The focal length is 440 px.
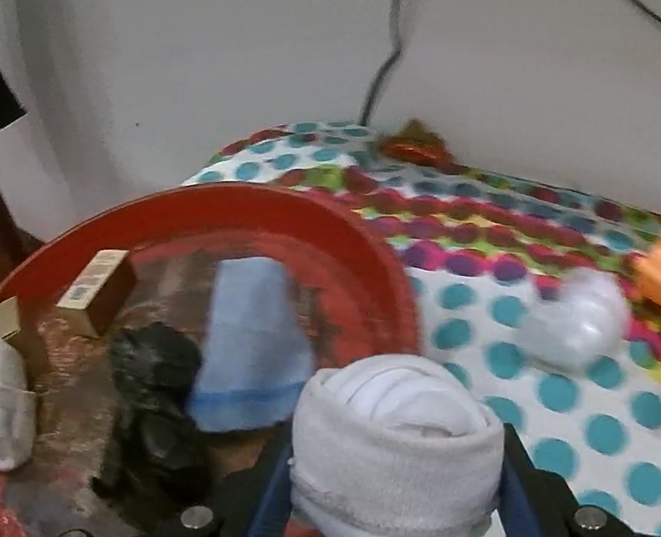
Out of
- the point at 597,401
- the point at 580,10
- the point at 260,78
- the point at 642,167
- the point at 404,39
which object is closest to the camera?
the point at 597,401

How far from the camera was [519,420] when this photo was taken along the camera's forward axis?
0.194m

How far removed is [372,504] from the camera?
0.086 m

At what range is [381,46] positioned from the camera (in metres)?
0.390

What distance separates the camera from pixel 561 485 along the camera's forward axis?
0.251ft

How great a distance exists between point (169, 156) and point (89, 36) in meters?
0.294

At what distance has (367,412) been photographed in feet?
0.307

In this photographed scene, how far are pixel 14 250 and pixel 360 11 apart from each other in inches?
40.32

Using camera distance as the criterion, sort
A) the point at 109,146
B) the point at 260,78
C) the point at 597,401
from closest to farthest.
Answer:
the point at 597,401 → the point at 260,78 → the point at 109,146

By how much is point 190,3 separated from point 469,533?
60.5 cm

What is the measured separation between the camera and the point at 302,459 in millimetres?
96

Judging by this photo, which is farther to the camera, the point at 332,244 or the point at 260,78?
the point at 260,78

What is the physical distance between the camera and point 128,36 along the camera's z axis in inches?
22.56

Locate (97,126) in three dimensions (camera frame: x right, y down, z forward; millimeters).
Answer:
(-474, -290, 769)

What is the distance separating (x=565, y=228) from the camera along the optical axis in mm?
314

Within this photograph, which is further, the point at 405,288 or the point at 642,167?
the point at 642,167

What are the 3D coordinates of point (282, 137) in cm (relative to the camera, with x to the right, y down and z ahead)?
(-5.0, -13.0, 42.7)

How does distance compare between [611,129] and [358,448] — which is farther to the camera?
[611,129]

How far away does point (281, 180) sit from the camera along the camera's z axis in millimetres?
383

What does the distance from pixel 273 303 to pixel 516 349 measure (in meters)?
0.137

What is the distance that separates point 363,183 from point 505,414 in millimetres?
247

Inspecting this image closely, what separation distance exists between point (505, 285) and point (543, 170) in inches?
6.58

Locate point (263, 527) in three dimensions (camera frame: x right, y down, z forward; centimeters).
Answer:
(-1.5, 5.1, 7.8)
